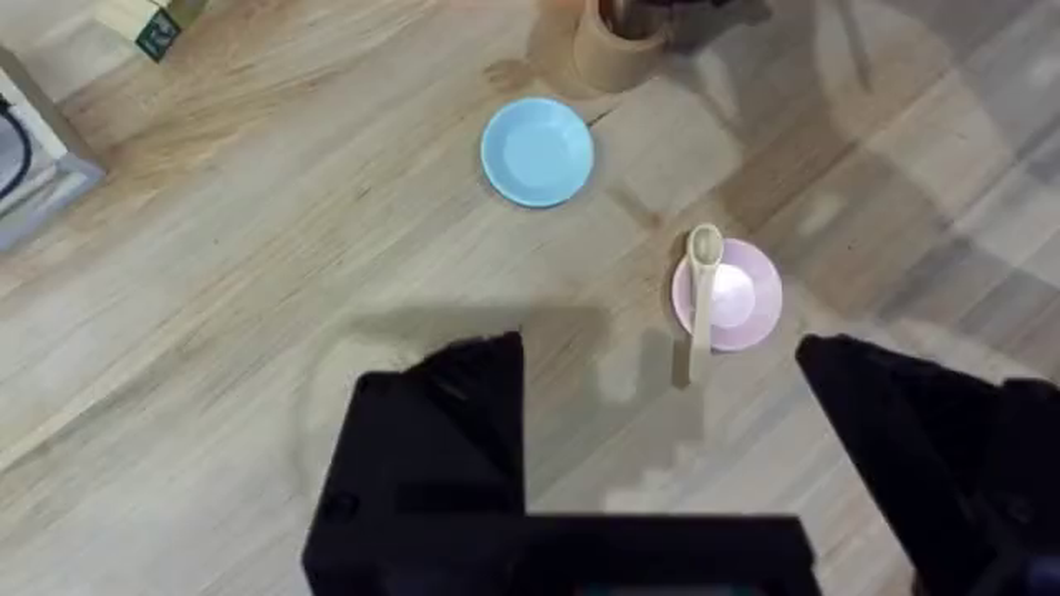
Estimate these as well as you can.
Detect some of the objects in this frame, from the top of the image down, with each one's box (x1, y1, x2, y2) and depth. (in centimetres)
- wooden cup: [573, 0, 667, 93], 40.9 cm
- wooden block: [0, 46, 104, 250], 37.4 cm
- blue plate: [480, 98, 595, 209], 43.0 cm
- wooden spoon: [686, 223, 724, 382], 42.4 cm
- pink plate: [671, 238, 783, 351], 42.9 cm

